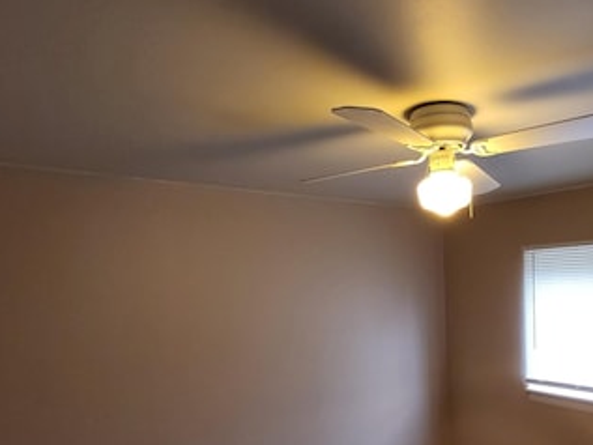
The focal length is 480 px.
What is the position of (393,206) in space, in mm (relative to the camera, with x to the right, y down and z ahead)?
(692, -100, 3241)

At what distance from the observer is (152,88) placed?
1.49 m

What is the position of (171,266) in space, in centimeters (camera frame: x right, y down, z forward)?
(-57, 24, 256)

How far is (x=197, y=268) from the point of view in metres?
2.62

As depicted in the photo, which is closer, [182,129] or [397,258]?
[182,129]

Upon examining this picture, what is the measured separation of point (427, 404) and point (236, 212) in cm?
190

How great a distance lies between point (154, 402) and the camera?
2.43m

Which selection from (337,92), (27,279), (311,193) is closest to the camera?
(337,92)

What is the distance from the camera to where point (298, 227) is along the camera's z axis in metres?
2.90

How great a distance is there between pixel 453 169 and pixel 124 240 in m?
1.65

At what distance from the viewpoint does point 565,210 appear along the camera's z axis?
260cm

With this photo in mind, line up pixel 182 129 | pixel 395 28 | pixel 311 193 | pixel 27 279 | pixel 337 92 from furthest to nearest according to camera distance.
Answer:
pixel 311 193
pixel 27 279
pixel 182 129
pixel 337 92
pixel 395 28

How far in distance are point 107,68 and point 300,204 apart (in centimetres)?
164

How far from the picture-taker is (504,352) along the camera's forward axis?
9.56 ft

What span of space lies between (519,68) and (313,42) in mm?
526

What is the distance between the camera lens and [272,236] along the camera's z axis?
2.82 m

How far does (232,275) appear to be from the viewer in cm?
269

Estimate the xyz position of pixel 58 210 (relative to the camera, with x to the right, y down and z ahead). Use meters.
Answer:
(-0.96, -0.02, 2.38)

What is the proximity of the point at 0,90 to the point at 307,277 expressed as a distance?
1.71 meters

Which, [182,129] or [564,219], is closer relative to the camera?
[182,129]

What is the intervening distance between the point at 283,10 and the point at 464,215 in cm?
259

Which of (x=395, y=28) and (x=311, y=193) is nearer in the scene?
(x=395, y=28)

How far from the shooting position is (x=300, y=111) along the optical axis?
1571 mm
